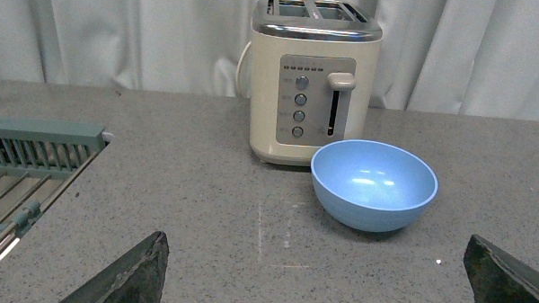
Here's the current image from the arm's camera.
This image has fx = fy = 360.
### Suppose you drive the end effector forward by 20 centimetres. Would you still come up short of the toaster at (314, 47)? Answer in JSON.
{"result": true}

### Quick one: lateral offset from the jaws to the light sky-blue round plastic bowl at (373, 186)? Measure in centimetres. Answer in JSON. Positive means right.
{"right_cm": 10.6}

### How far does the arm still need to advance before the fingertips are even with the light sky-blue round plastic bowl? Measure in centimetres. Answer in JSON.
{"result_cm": 30.3}

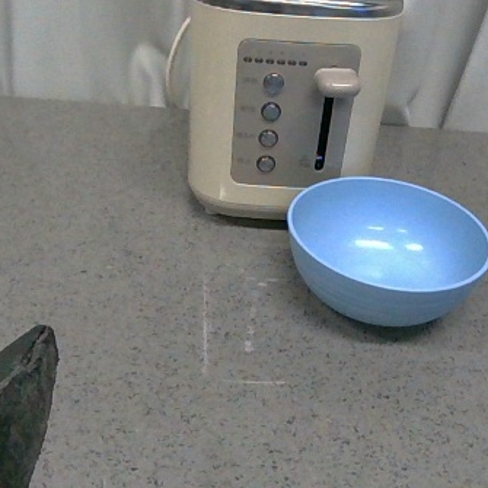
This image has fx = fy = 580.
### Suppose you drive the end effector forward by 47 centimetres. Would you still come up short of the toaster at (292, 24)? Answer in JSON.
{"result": false}

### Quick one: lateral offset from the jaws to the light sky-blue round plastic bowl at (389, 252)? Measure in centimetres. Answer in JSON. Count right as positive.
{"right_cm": 10.6}

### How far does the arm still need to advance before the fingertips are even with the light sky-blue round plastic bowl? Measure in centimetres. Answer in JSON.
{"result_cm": 30.3}

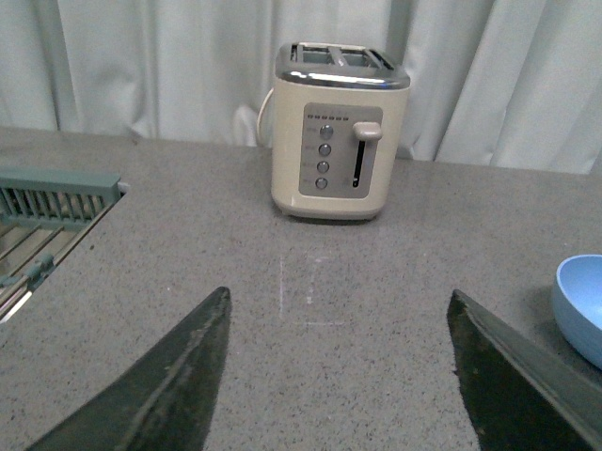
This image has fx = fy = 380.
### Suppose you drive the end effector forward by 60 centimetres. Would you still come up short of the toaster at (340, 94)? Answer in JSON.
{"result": false}

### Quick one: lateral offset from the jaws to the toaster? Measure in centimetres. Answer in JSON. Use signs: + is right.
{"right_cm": 3.1}

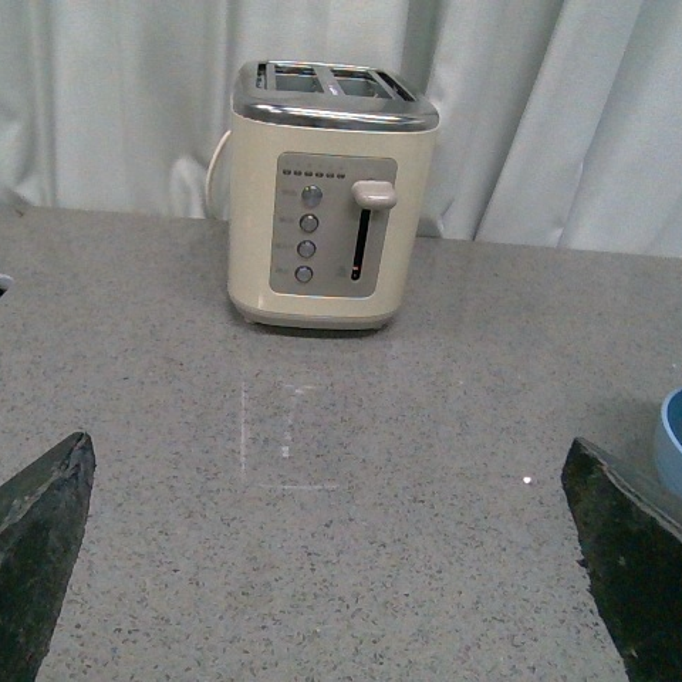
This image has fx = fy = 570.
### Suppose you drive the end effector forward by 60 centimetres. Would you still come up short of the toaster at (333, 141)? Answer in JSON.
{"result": false}

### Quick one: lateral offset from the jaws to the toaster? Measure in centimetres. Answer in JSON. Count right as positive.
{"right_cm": 3.3}

